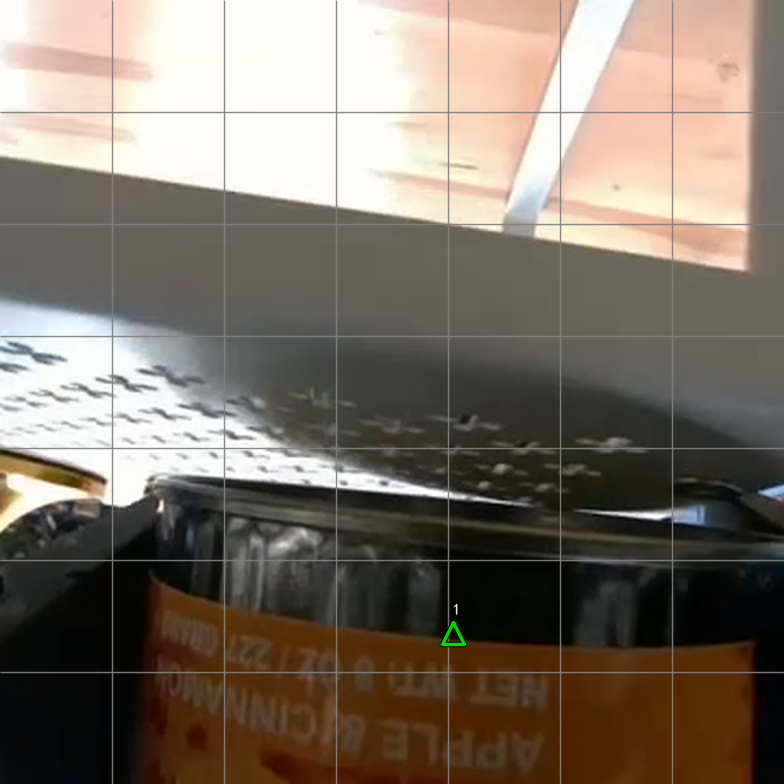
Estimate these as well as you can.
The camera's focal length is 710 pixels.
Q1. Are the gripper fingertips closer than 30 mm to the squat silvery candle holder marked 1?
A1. no

